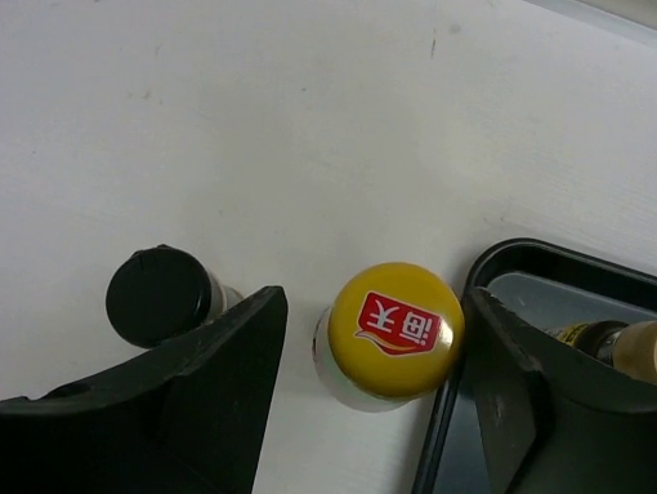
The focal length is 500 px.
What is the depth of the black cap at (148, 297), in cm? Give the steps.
Physical size ~ 4.1 cm
Edge pixels: (109, 315), (207, 272)
Size in pixels = sqrt((207 - 109)**2 + (315 - 272)**2) = 107 px
Distance from the camera = focal length * physical size / size in pixels = 500 * 4.1 / 107 = 19.2 cm
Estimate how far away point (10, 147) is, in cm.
31.5
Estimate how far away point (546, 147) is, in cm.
34.6
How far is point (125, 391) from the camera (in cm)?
7.3
